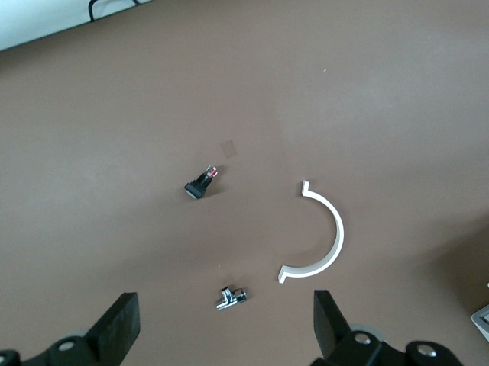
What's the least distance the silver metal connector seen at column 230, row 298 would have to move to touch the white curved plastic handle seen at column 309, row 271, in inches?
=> 2.8
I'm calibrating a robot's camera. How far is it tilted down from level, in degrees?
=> 82
